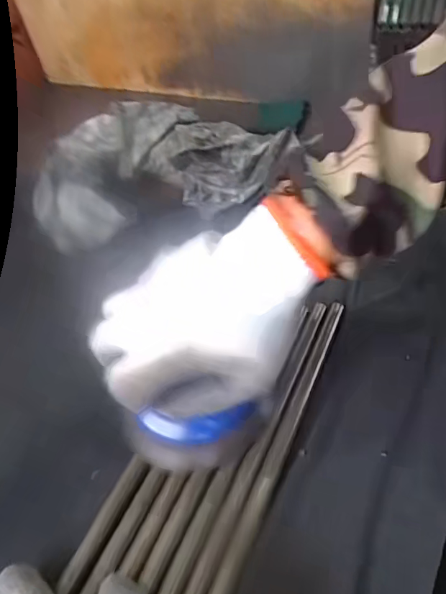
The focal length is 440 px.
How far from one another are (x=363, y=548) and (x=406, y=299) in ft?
0.701

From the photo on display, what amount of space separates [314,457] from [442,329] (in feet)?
0.535

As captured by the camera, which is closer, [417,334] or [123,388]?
[123,388]

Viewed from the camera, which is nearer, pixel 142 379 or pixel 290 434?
pixel 142 379

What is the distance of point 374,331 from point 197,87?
1.940 ft

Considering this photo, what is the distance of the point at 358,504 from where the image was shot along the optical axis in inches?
11.31

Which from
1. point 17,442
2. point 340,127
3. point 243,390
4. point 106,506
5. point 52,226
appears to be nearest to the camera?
point 243,390

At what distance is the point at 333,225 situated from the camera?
0.774 feet

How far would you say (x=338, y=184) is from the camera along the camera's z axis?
24.5cm

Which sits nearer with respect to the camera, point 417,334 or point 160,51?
point 417,334

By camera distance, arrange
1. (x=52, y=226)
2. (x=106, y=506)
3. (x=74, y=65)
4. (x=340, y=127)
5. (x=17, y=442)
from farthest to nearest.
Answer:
(x=74, y=65)
(x=340, y=127)
(x=52, y=226)
(x=17, y=442)
(x=106, y=506)

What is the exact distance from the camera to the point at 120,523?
0.300m

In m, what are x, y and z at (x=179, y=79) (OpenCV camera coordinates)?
(-0.077, -0.384, 0.782)

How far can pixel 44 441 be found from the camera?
1.161 ft

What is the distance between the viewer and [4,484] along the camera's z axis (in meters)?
0.340

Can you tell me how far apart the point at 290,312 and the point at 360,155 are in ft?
0.310

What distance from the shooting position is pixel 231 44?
70.8 cm

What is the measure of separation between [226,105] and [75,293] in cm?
43.3

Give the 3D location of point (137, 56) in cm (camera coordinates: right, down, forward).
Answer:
(-14.7, -41.5, 76.4)

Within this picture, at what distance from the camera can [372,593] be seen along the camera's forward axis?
0.854 feet

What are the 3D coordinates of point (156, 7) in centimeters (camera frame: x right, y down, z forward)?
(-10.3, -44.9, 68.8)

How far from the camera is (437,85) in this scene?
240 millimetres

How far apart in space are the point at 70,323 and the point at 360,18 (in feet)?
1.793
